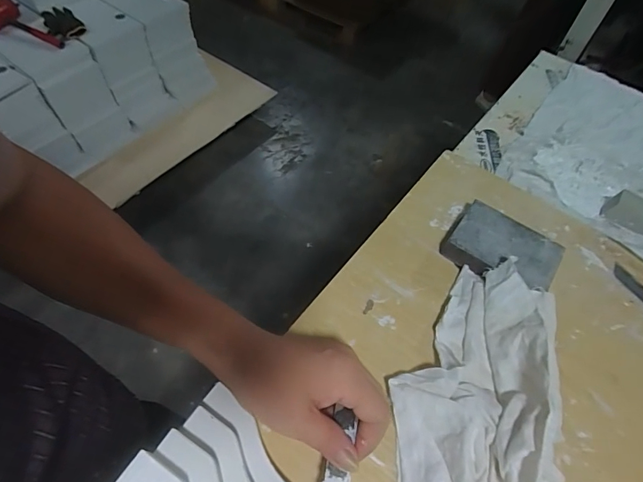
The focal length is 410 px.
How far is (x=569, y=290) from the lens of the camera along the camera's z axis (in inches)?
15.62

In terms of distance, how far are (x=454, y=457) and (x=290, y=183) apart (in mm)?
1403

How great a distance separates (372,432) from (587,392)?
0.681 ft

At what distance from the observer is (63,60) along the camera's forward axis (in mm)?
1338

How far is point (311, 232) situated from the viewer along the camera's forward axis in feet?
4.84

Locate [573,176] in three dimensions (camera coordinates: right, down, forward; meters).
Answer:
(0.302, -0.077, 0.490)

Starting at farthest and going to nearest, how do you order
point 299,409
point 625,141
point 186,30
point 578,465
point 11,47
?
point 186,30 → point 11,47 → point 625,141 → point 578,465 → point 299,409

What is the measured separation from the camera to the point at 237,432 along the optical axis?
0.985ft

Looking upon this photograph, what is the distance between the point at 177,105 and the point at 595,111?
1.46 meters

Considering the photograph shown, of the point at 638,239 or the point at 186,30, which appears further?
the point at 186,30

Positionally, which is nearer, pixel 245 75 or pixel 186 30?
pixel 186 30

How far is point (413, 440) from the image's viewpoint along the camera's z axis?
12.45 inches

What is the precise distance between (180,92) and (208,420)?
158.6 centimetres

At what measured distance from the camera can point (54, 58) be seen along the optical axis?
1.33 m

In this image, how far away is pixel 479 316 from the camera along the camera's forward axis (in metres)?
0.37

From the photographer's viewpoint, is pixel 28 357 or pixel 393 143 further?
pixel 393 143

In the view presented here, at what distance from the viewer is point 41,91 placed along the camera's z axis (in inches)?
50.83

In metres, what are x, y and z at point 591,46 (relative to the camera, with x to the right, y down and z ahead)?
(0.752, -0.540, 1.143)

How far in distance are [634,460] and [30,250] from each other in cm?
47.5

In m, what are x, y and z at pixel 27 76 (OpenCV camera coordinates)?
(-0.918, -0.513, 1.270)

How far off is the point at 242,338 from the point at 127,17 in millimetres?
1536

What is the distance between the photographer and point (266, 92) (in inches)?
65.15

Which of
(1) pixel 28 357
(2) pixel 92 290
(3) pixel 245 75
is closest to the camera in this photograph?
(2) pixel 92 290
